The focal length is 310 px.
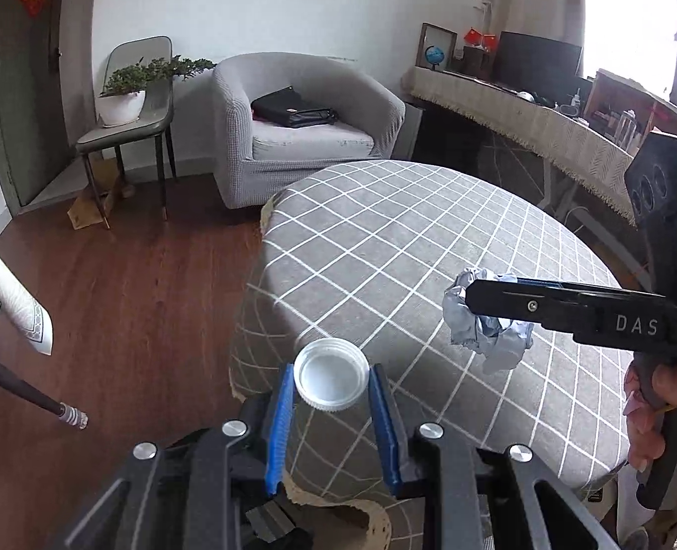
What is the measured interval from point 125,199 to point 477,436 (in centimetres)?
171.6

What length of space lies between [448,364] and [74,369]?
3.072ft

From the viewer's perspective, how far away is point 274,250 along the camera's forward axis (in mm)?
247

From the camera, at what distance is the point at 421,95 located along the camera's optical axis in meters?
1.43

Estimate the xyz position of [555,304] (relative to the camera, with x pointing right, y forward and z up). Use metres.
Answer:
(0.101, 0.116, -0.012)

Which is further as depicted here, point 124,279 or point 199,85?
point 199,85

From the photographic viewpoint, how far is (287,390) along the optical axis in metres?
0.10

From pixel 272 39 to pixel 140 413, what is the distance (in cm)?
163.3

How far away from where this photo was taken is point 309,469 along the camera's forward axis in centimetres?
18.6

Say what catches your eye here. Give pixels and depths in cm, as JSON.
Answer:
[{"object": "dark wooden floor", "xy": [135, 303], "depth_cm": 80.8}, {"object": "white potted plant", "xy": [125, 97], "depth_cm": 83.9}, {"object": "grey upholstered armchair", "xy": [304, 129], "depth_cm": 108.9}, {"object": "table", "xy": [433, 243], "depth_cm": 29.1}, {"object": "white round plastic bottle cap", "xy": [332, 374], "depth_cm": 12.2}]

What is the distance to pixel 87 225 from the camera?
3.567 feet

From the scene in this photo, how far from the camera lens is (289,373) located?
11.4 centimetres

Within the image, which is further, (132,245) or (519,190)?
(519,190)

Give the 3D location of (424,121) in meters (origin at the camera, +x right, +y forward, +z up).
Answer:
(0.456, 1.433, 0.817)

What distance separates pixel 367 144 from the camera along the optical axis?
3.683ft

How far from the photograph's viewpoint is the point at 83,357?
62.7 cm

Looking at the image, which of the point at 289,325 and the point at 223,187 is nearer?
the point at 289,325

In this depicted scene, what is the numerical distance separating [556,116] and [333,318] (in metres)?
1.08
